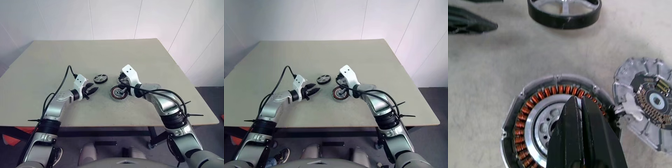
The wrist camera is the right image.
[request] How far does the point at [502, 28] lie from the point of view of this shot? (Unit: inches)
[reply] I'd estimate 7.7 inches.
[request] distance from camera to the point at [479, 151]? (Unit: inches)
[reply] Approximately 5.4 inches.
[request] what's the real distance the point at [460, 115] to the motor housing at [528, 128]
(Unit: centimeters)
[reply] Roughly 7.3 centimeters.
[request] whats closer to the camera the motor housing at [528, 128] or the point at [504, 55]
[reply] The motor housing at [528, 128] sits closer.
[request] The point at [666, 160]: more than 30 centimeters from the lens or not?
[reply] no
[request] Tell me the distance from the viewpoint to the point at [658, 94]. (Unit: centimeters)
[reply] It's roughly 14.9 centimeters from the lens.
